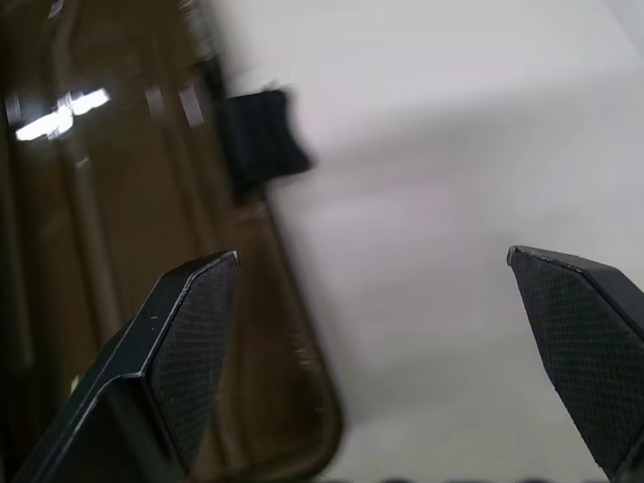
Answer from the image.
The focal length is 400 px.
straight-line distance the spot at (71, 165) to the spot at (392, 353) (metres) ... 0.118
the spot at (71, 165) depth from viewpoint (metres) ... 0.131
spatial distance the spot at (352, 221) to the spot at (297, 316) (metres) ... 0.033
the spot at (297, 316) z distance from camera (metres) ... 0.111
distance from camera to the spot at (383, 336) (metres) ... 0.106
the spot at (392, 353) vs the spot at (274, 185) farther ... spot at (274, 185)
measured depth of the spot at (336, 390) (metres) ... 0.100
